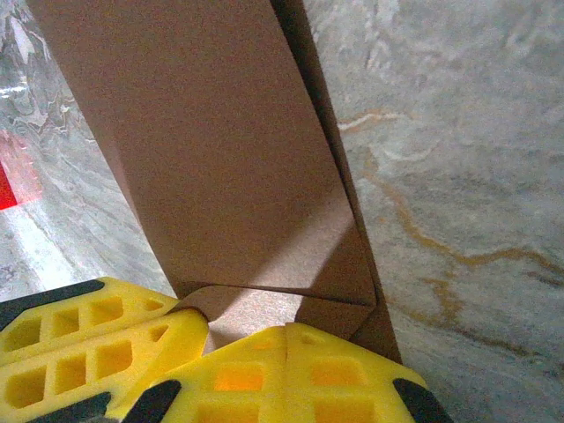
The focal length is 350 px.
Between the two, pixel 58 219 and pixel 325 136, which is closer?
pixel 325 136

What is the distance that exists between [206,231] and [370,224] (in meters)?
0.06

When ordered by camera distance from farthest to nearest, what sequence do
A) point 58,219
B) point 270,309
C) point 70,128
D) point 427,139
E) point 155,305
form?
1. point 58,219
2. point 70,128
3. point 155,305
4. point 270,309
5. point 427,139

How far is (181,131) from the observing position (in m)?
0.09

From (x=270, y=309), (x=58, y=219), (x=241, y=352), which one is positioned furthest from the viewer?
(x=58, y=219)

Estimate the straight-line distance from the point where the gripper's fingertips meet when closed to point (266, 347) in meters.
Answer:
0.02

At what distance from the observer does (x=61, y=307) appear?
0.12 m

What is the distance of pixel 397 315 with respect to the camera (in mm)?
67

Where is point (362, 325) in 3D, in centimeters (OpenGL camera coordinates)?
(1.7, -2.5, -7.4)

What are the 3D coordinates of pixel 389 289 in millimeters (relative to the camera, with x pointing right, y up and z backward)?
(20, -15, -66)

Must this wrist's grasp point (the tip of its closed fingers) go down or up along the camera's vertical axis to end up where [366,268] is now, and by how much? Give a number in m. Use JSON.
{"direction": "up", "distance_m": 0.024}

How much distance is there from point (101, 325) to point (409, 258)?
10.1cm

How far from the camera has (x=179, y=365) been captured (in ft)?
0.37

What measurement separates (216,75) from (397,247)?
5.2 cm

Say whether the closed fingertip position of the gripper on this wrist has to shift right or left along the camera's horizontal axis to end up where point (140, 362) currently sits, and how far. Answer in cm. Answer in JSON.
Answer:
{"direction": "left", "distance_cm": 4.4}

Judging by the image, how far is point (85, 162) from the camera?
0.16 m

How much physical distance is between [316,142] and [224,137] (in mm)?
27

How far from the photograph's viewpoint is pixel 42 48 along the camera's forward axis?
5.43 inches

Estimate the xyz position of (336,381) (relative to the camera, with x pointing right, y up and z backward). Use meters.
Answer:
(0.011, -0.036, -0.073)

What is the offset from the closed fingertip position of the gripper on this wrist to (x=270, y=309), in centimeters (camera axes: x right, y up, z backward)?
(-0.4, 0.8, -0.2)

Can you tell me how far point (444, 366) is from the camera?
0.210 feet

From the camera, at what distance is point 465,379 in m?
0.06

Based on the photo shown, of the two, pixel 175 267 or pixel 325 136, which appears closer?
pixel 325 136

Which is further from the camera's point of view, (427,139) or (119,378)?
(119,378)

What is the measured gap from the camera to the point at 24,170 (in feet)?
0.84
